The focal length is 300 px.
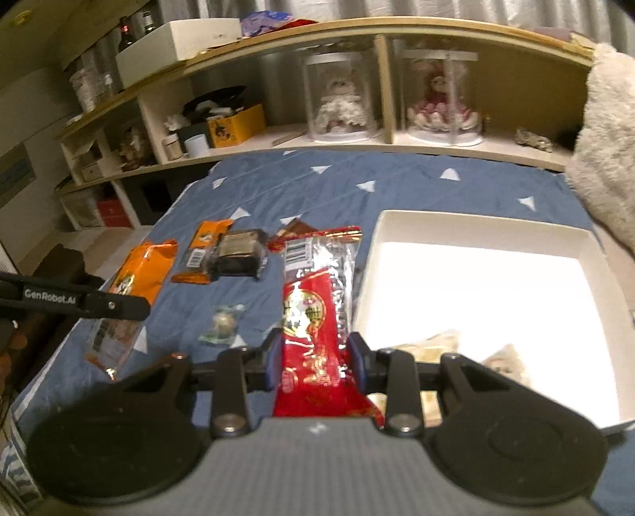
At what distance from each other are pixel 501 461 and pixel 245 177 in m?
0.61

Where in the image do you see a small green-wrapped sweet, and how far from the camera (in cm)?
(222, 324), 32.2 cm

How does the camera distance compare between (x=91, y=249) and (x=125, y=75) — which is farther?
(x=91, y=249)

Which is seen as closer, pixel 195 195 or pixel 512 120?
pixel 195 195

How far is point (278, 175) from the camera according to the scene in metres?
0.56

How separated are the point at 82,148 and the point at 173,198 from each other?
57.3cm

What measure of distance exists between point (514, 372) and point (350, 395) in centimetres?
18.8

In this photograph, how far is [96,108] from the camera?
2.318 ft

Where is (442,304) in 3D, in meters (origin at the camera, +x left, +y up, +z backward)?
(-0.142, -0.040, -0.314)

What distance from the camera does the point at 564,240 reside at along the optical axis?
0.30 metres

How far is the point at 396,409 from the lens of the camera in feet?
0.20

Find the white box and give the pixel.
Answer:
[595,254]

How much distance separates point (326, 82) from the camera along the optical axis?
0.58 meters

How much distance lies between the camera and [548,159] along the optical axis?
474 millimetres

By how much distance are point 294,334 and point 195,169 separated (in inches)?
32.89

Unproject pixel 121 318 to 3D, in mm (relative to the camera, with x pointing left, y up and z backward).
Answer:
(129, -32, -161)

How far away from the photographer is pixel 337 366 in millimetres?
129

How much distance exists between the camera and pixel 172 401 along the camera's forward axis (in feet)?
0.20

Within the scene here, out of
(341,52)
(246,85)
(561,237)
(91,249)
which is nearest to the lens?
(561,237)
